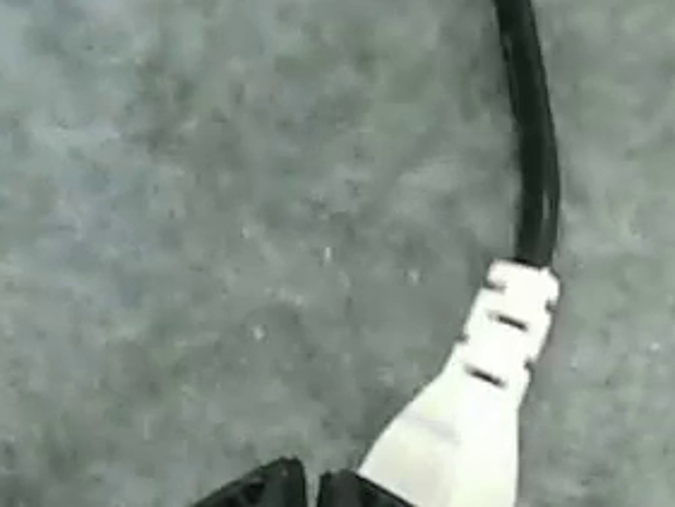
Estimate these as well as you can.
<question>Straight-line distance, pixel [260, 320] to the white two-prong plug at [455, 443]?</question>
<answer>About 3.0 cm apart.</answer>
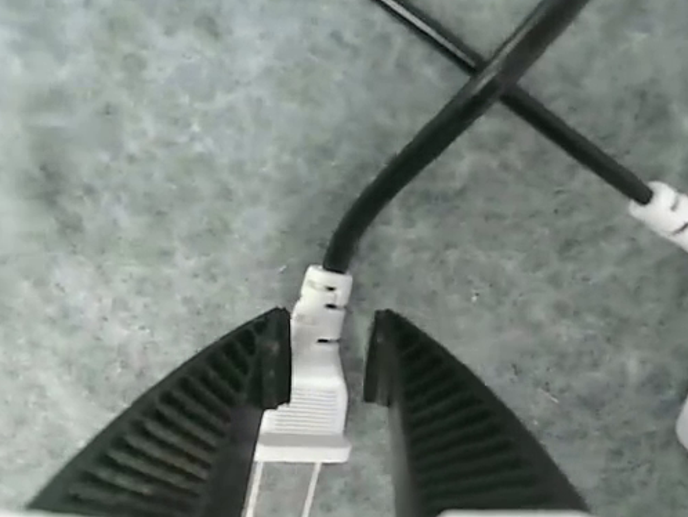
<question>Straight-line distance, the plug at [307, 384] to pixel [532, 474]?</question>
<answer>About 5.5 cm apart.</answer>
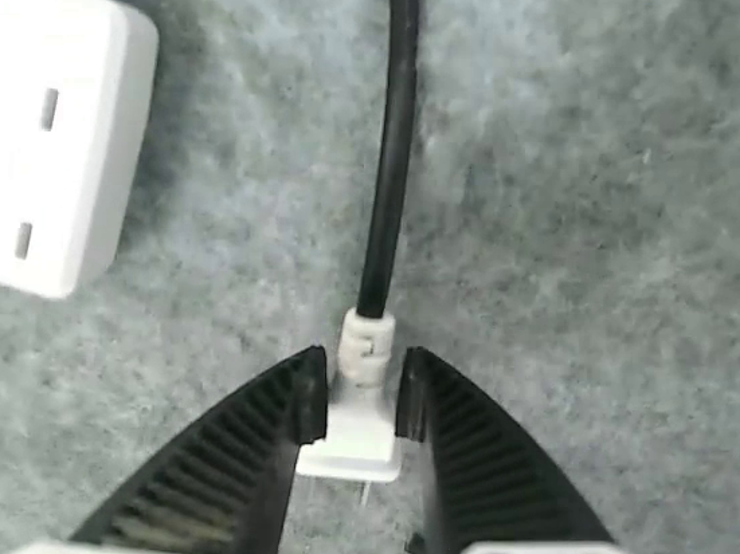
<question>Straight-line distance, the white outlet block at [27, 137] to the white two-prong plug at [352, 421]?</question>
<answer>About 8.0 cm apart.</answer>
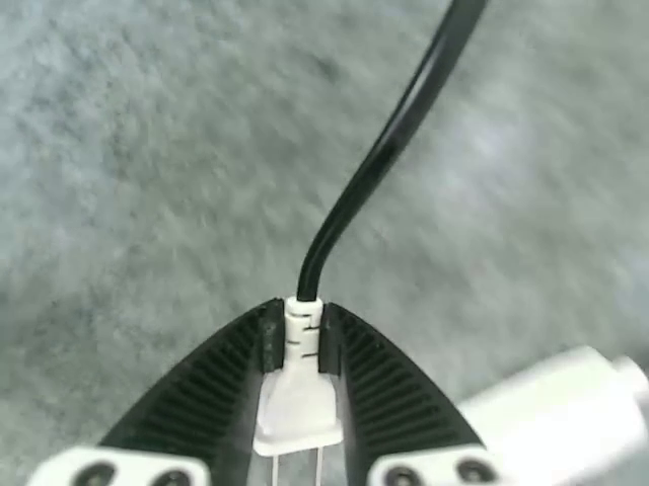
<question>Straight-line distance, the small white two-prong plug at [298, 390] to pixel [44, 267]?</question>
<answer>About 8.6 cm apart.</answer>
